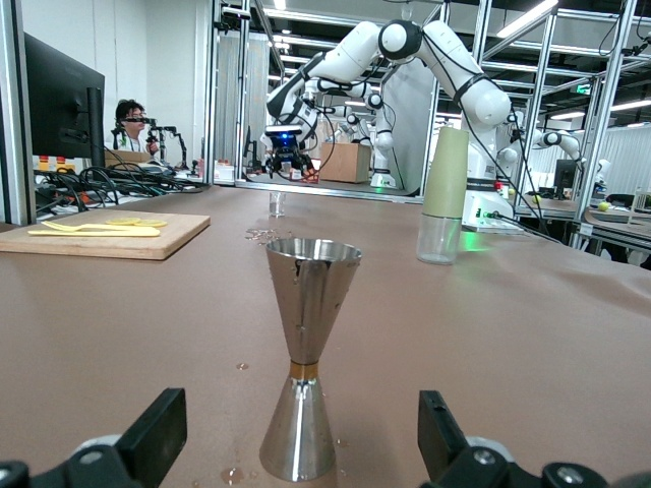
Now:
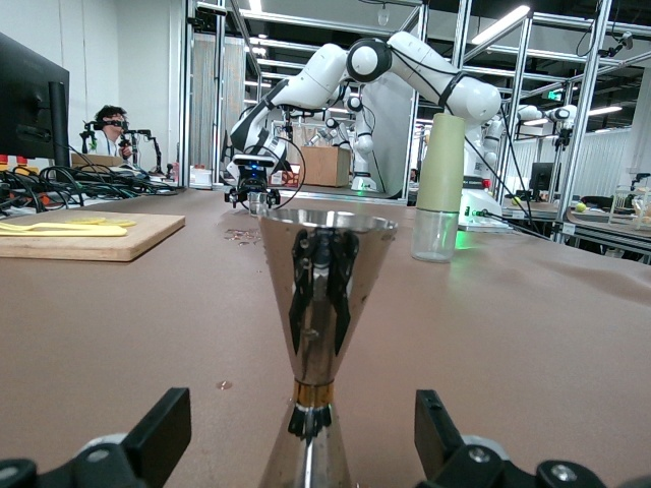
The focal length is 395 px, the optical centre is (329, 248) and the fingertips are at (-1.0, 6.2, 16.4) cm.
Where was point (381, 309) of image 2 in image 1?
[381, 307]
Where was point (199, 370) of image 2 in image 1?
[223, 354]
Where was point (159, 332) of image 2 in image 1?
[190, 323]
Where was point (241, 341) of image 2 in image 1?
[257, 331]
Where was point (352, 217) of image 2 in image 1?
[333, 245]
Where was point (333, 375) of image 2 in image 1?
[317, 357]
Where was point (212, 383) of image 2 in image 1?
[233, 365]
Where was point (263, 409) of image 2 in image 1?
[272, 385]
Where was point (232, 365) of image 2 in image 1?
[249, 350]
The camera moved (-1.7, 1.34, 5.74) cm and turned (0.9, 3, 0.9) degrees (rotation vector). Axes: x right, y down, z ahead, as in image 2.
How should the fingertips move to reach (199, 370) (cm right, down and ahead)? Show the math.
In image 1: (223, 354)
Lens distortion: small
Corrected for the turn = (223, 354) rotated by (-0.9, -3, -0.9) degrees = (202, 364)
Shift in y = 364 − 370 = -6 px, too small to triangulate
Estimated depth ≈ 25.0 cm
Right of the camera = (x − centre x) × depth ÷ focal length = (199 − 329) × 25.0 ÷ 395 = -8.2 cm
Down from the camera = (y − centre y) × depth ÷ focal length = (370 − 248) × 25.0 ÷ 395 = 7.7 cm
From the fingertips = (right, down, depth) − fingertips = (-8.2, 7.7, 25.0) − (-1.0, 6.2, 16.4) = (-7.2, 1.5, 8.6) cm
Between the fingers? no
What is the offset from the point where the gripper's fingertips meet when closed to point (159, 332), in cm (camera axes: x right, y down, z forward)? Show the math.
In image 1: (190, 323)
Lens distortion: small
Corrected for the turn = (190, 323) rotated by (-0.9, -3, -0.9) degrees = (167, 333)
Shift in x = 167 − 159 = 8 px, too small to triangulate
Estimated depth ≈ 29.9 cm
Right of the camera = (x − centre x) × depth ÷ focal length = (159 − 329) × 29.9 ÷ 395 = -12.9 cm
Down from the camera = (y − centre y) × depth ÷ focal length = (332 − 248) × 29.9 ÷ 395 = 6.4 cm
From the fingertips = (right, down, depth) − fingertips = (-12.9, 6.4, 29.9) − (-1.0, 6.2, 16.4) = (-11.9, 0.2, 13.5) cm
Between the fingers? no
